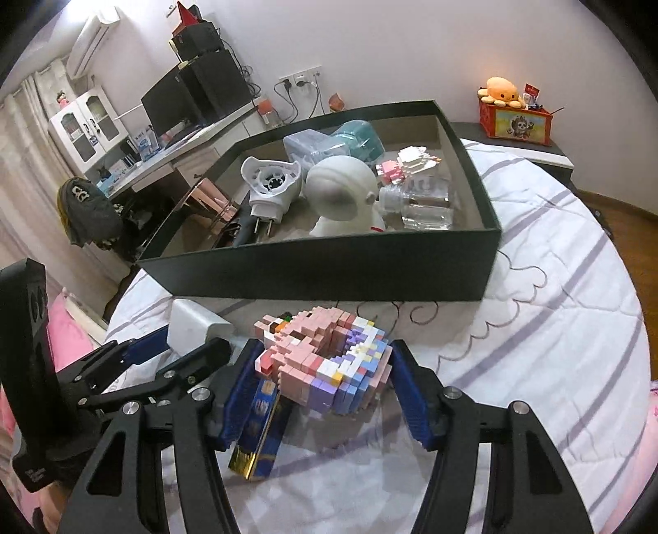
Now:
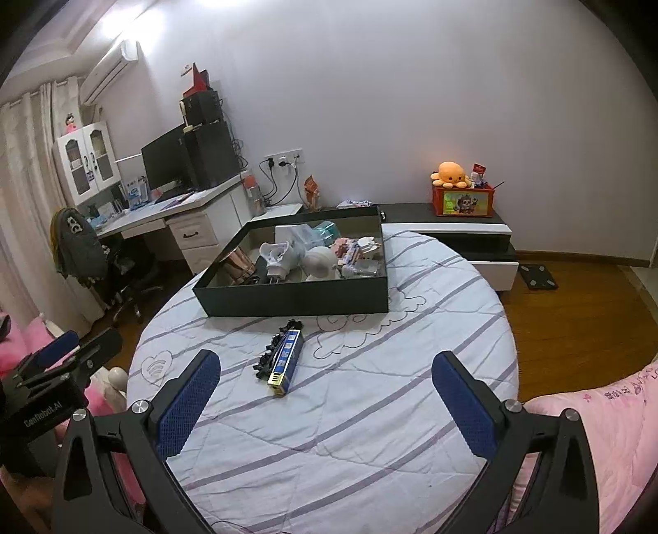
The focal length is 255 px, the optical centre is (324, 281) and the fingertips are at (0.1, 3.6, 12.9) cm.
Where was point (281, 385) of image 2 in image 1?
[253, 471]
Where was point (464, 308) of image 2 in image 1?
[603, 302]
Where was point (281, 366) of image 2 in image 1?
[253, 436]
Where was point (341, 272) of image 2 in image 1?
[380, 203]
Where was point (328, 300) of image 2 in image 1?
[359, 268]
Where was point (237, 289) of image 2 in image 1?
[189, 257]
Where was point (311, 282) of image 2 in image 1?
[328, 239]
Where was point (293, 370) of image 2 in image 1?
[281, 433]
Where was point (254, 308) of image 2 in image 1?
[224, 286]
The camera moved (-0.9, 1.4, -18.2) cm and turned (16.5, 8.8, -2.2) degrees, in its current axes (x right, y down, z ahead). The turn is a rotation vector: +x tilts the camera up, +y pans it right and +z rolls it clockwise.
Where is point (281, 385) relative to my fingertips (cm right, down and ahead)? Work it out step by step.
Match in image 1: (253, 471)
Lens distortion: too large to triangulate
Depth ≈ 24.0 cm
Right of the camera ≈ -4.4 cm
Down from the camera ≈ 10.5 cm
From the fingertips = (right, down, depth) - fingertips = (-4.4, 10.5, 24.0) - (0.1, 3.6, 12.9) = (-4.5, 6.9, 11.1) cm
Between the fingers? no
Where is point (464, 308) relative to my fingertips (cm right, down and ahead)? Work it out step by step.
Match in image 1: (603, 302)
Lens distortion: too large to triangulate
Depth ≈ 28.8 cm
Right of the camera ≈ 17.9 cm
Down from the camera ≈ 3.4 cm
From the fingertips = (right, down, depth) - fingertips = (17.9, 3.4, 28.8) - (0.1, 3.6, 12.9) = (17.8, -0.2, 15.9) cm
Between the fingers? no
